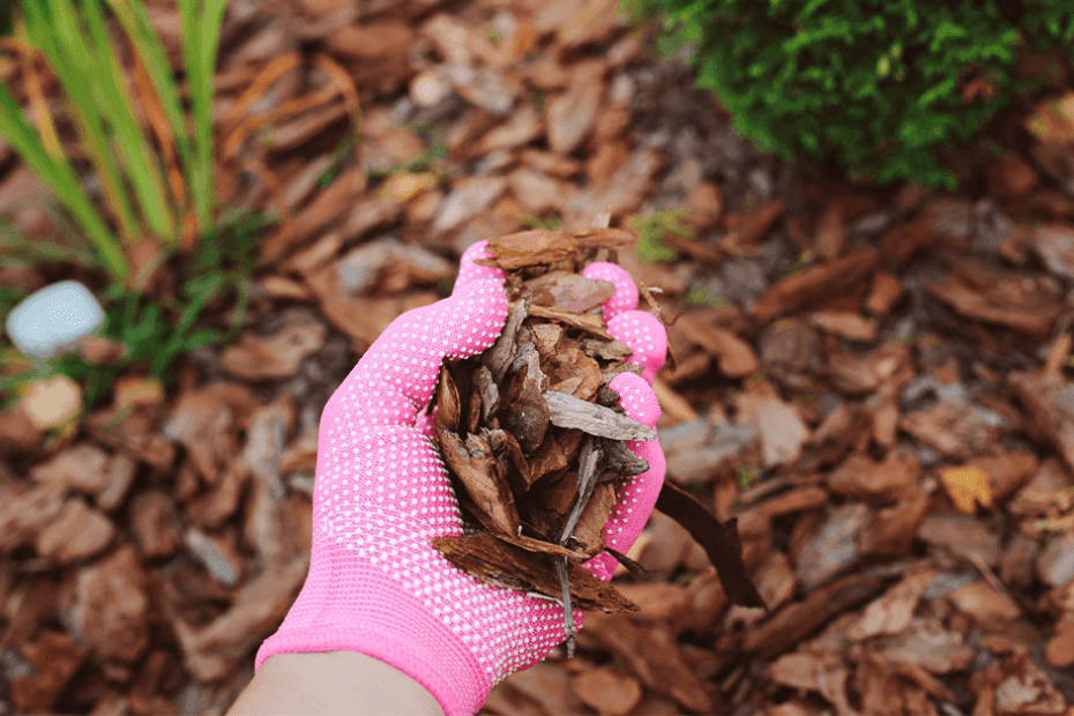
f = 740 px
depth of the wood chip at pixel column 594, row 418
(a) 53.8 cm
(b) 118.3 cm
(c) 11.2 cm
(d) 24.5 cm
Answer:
d
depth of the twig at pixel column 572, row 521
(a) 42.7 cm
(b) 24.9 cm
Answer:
b
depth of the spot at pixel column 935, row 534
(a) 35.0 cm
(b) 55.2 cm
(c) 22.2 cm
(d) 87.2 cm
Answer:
a
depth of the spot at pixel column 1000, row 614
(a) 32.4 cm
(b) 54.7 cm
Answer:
a
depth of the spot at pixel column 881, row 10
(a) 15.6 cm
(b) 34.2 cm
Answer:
b
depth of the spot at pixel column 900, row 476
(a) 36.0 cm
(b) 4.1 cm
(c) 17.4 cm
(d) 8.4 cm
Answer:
a
